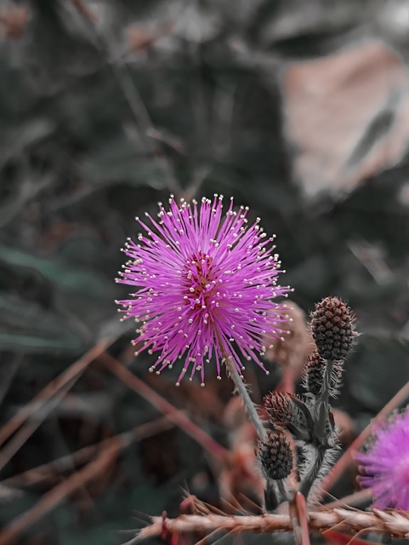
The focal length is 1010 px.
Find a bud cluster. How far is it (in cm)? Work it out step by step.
Pixel: (309, 408)
Edges: (275, 507), (341, 301)
Apparent size = √((341 - 275)² + (507 - 301)²) = 216 px
Physical size ≈ 2.3 cm
Distance from the camera = focal length · physical size / apparent size = 1010 · 2.3 / 216 = 10.8 cm
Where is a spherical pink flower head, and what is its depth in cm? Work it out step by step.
Pixel: (202, 287)
Edges: (182, 200), (219, 377)
Apparent size = √((219 - 182)² + (377 - 200)²) = 181 px
Physical size ≈ 2.1 cm
Distance from the camera = focal length · physical size / apparent size = 1010 · 2.1 / 181 = 11.7 cm
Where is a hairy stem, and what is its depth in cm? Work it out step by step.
Pixel: (320, 431)
Edges: (306, 496), (330, 359)
Apparent size = √((330 - 306)² + (496 - 359)²) = 139 px
Physical size ≈ 1.5 cm
Distance from the camera = focal length · physical size / apparent size = 1010 · 1.5 / 139 = 10.9 cm
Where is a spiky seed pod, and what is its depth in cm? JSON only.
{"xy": [332, 328], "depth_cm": 10.4}
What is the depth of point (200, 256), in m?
0.120
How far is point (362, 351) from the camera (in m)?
0.156
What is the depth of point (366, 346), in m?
0.153
